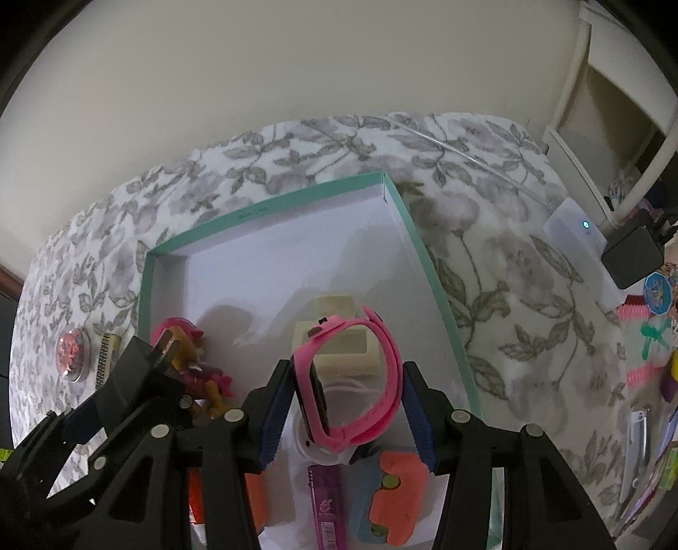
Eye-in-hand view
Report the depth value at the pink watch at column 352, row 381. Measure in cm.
14.0 cm

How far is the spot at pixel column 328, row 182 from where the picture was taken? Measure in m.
0.191 m

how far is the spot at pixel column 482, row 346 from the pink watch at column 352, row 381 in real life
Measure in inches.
3.9 in

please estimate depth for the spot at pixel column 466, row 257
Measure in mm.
190 mm

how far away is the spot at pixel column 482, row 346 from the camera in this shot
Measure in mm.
165 mm

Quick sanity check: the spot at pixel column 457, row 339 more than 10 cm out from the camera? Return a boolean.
True

